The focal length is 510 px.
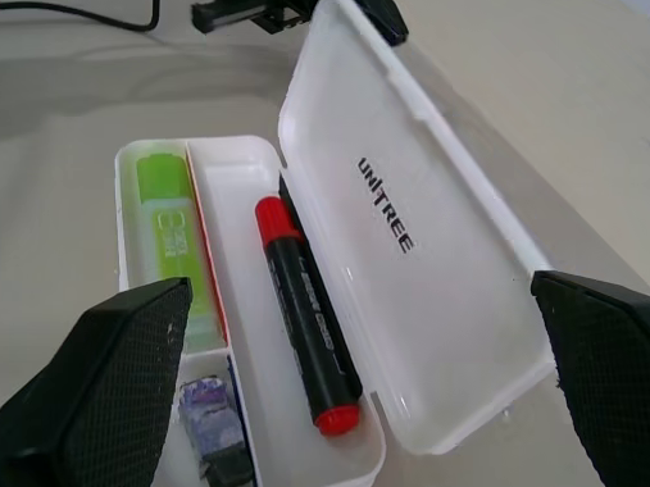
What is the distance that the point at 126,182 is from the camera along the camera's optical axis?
9.92 inches

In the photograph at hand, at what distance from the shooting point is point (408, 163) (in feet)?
0.625

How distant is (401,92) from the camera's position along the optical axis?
0.633ft

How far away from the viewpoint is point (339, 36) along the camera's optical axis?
0.765ft

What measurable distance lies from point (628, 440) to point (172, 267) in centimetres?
18.6

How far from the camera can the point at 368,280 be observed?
0.699 ft

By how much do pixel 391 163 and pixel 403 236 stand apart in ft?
0.097

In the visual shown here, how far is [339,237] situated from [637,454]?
0.170 meters

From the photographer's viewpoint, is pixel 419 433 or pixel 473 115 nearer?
pixel 419 433

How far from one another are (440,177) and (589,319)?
0.098 m

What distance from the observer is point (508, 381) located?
0.481 feet

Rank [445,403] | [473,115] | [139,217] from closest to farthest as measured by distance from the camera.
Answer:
[445,403]
[139,217]
[473,115]

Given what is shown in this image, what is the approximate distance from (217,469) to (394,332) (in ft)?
0.268

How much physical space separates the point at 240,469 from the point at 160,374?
10.5cm

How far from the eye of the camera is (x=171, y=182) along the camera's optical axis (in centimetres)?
25.5

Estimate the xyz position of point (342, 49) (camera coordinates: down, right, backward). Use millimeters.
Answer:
(-88, 8, -231)

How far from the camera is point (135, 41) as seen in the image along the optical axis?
14.86 inches

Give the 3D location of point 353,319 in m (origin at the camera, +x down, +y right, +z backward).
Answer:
(0.032, 0.012, -0.214)

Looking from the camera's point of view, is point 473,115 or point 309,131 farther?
point 473,115

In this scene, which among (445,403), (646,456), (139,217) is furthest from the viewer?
(139,217)

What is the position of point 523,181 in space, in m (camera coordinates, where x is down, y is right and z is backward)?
(-0.045, 0.144, -0.368)

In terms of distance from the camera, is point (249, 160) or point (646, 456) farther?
point (249, 160)

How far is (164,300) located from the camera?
0.088m
